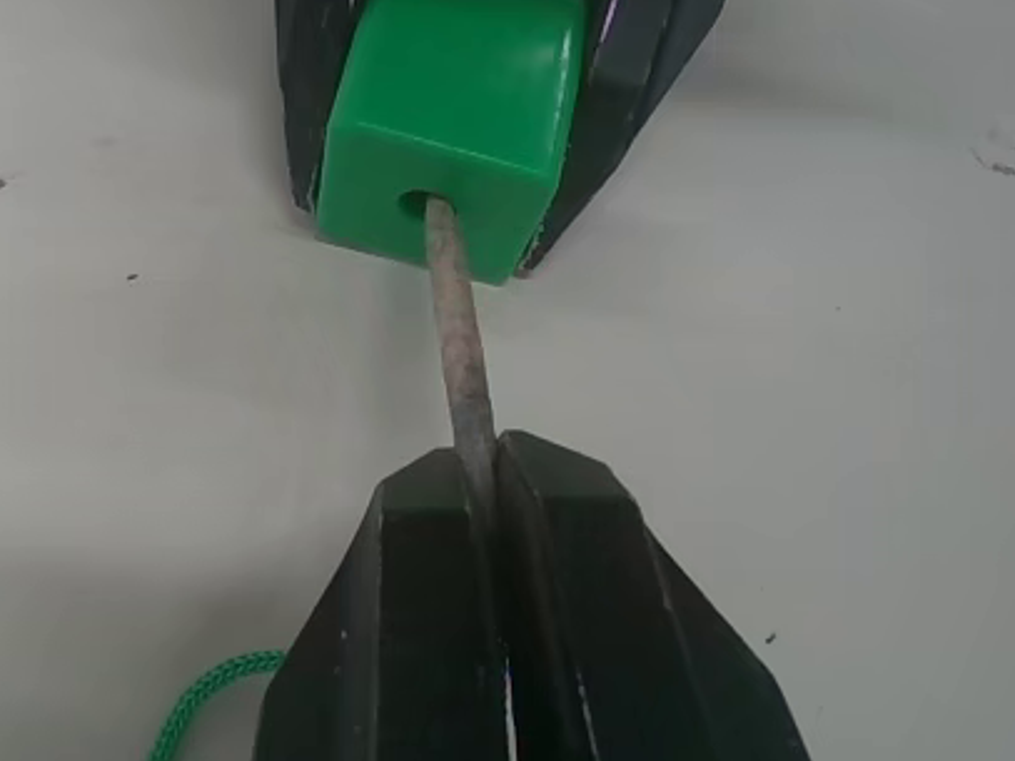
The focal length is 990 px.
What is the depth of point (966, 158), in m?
0.157
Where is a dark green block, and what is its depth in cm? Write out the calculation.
Position in the image: (445, 111)
Edge pixels: (340, 86), (566, 146)
Size in pixels = √((566 - 340)² + (146 - 86)²) = 234 px
Physical size ≈ 2.8 cm
Depth = focal length · physical size / size in pixels = 990 · 2.8 / 234 = 11.8 cm
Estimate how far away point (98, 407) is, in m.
0.127
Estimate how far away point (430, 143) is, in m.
0.114
